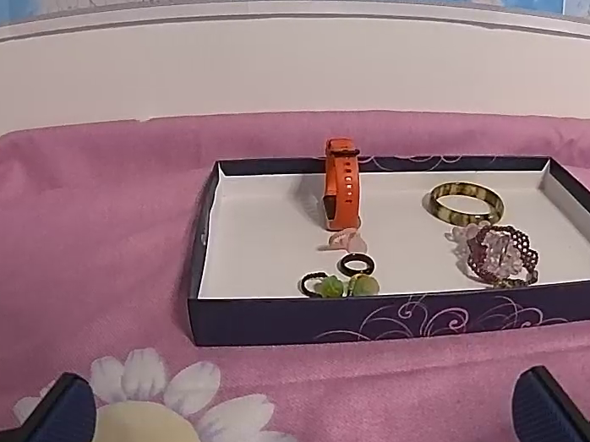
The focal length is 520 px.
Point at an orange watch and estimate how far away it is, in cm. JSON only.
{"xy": [342, 156], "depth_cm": 35.4}
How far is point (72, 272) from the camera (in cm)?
33.0
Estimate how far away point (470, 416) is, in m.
0.229
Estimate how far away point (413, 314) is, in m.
0.270
